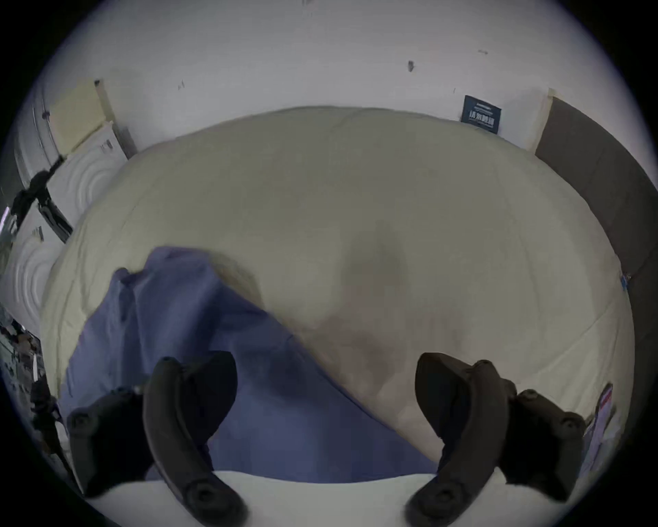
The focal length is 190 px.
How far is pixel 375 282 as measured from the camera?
0.157m

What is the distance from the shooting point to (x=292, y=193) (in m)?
0.229

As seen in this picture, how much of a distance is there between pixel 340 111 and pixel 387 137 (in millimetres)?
271

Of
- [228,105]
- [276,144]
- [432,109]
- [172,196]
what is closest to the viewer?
[172,196]

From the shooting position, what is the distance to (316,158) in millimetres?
282

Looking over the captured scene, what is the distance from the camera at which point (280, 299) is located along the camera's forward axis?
153 mm

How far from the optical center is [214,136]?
0.472m

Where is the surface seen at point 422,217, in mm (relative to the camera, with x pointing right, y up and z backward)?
(104, 52, -196)

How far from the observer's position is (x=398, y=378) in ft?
0.385

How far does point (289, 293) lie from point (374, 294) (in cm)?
6.9

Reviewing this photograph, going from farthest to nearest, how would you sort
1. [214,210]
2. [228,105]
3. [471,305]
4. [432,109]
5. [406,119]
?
[228,105], [432,109], [406,119], [214,210], [471,305]

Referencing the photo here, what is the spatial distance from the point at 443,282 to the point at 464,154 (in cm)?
33.6

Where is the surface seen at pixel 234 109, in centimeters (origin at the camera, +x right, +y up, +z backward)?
(-40.8, 66.7, -60.0)

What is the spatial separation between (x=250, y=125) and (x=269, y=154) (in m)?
0.318

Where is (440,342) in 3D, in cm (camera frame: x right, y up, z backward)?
(8.6, -6.1, -12.7)

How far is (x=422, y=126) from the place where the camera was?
1.305ft

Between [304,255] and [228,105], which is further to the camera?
[228,105]

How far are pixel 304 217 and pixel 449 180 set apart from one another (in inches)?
8.78

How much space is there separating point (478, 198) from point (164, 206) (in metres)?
0.498

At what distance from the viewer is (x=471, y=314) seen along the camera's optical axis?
13.5 cm

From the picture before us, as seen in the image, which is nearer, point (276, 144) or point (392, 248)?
point (392, 248)

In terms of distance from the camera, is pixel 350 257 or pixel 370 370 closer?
pixel 370 370

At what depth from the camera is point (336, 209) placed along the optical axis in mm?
207
